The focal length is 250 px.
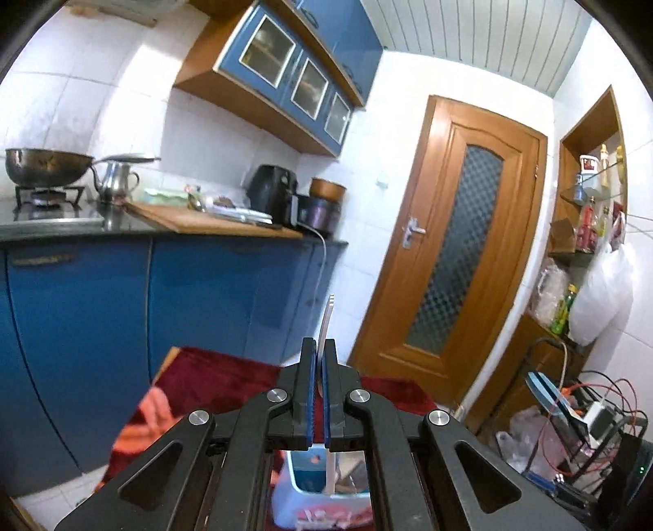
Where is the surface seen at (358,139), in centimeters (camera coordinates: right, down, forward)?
(24.9, -92.8, 148.4)

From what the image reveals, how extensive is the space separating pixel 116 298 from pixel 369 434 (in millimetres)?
616

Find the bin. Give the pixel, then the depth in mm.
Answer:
(304, 496), 151 mm

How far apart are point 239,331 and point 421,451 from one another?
96.7cm

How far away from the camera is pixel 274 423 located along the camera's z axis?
0.223ft

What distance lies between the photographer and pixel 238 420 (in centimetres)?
6.3

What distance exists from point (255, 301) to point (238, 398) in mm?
636

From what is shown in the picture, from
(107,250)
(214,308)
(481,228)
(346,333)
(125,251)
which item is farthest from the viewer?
(346,333)

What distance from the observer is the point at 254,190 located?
3.785 ft

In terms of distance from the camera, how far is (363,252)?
61.64 inches

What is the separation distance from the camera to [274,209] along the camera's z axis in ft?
3.79

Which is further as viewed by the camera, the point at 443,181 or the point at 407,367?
the point at 407,367

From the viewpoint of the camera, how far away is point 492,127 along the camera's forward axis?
3.512 feet

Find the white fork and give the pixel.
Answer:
(325, 322)

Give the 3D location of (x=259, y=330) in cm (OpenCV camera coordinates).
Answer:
(-27.2, 22.5, 108.6)

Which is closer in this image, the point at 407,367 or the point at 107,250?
the point at 107,250

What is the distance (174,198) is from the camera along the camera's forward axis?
838mm

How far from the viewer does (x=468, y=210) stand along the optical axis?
1.23m

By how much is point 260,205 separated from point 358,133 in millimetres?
893
